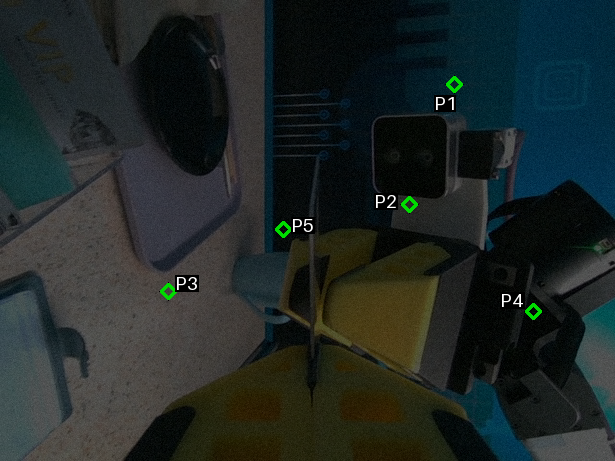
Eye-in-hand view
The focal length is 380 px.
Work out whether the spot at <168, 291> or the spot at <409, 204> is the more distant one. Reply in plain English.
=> Of the spot at <168, 291> and the spot at <409, 204>, the one with the larger depth is the spot at <168, 291>.
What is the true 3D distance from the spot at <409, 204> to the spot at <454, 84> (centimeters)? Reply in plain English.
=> The vector from the spot at <409, 204> to the spot at <454, 84> has a length of 52.0 cm.
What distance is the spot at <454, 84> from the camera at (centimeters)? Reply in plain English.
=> Seen from the camera, the spot at <454, 84> lies at a depth of 62.9 cm.
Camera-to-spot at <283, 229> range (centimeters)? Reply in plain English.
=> The spot at <283, 229> appears at a camera distance of 72.5 cm.
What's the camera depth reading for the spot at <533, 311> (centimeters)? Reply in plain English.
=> Along the camera's viewing axis, the spot at <533, 311> is 24.1 cm out.
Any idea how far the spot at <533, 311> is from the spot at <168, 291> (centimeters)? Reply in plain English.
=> The estimated distance from the spot at <168, 291> to the spot at <533, 311> is 31.7 cm.
